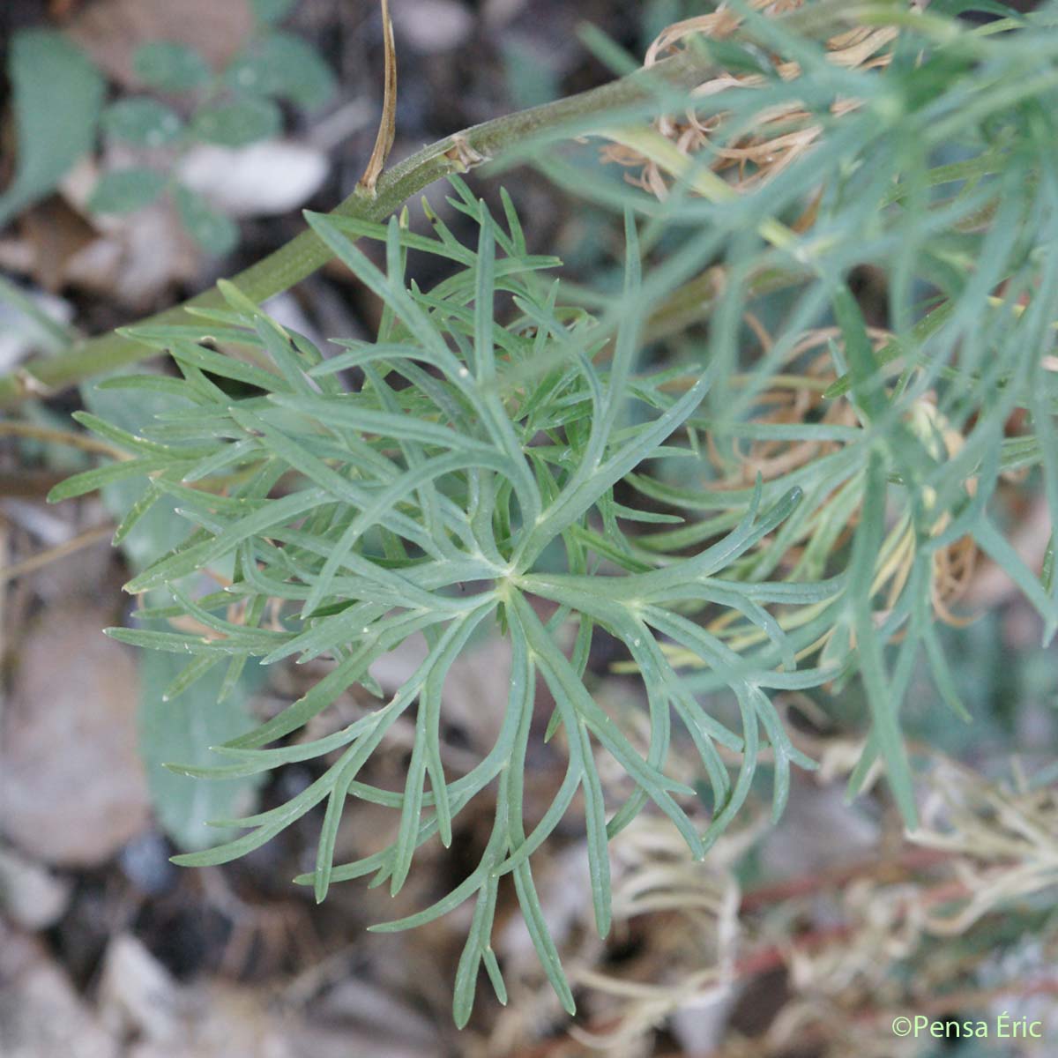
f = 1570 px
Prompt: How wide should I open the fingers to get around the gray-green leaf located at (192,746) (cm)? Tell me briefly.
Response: About 1.4 cm.

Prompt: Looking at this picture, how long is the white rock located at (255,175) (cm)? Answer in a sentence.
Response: It measures roughly 2.1 cm.

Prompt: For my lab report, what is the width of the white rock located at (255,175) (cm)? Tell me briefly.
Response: 1.1 cm or so.

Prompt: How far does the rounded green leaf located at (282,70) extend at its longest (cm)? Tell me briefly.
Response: Looks like 1.4 cm.

